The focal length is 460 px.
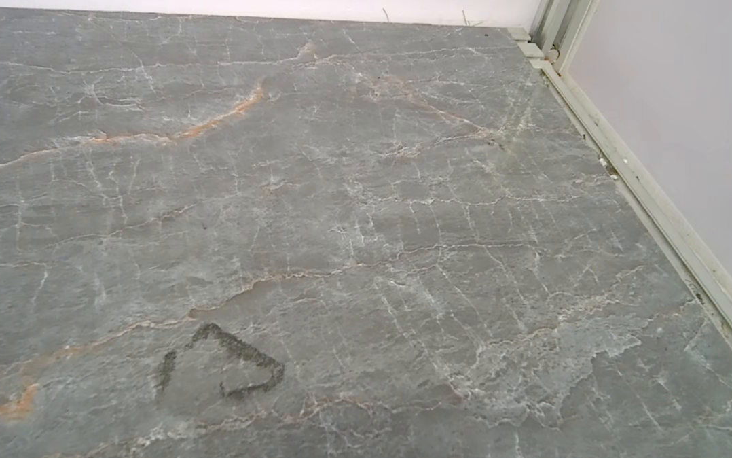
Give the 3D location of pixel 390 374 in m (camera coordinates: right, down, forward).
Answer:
(0.010, 0.056, 0.188)

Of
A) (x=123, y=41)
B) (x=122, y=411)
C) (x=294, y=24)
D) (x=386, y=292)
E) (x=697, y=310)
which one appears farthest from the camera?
(x=294, y=24)

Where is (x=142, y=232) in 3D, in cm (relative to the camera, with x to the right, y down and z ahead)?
(-10.9, 0.2, 21.8)

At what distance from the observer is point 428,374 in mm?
190

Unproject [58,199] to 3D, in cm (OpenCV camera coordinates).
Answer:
(-15.6, -1.4, 22.5)

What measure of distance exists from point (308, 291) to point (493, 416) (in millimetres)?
92

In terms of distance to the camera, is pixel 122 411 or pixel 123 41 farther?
pixel 123 41

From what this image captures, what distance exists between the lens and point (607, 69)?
0.368 metres

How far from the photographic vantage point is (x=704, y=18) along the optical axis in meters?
0.295

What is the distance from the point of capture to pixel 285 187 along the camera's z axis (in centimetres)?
25.0

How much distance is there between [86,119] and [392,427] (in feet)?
0.787

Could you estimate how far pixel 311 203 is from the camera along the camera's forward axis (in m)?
0.246

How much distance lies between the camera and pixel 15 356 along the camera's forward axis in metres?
0.170

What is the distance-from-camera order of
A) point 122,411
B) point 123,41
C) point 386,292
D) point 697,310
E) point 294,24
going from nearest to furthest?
point 122,411
point 386,292
point 697,310
point 123,41
point 294,24

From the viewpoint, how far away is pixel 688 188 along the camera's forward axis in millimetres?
298

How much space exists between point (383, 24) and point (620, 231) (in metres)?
0.248

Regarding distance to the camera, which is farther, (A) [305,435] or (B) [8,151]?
(B) [8,151]

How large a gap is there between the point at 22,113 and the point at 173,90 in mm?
87

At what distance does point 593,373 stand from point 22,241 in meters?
0.265

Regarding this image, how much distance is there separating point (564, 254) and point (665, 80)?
6.18 inches

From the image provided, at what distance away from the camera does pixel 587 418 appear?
0.188 m

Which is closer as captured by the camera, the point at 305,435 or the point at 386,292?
the point at 305,435

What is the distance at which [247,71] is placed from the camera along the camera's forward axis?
324 mm
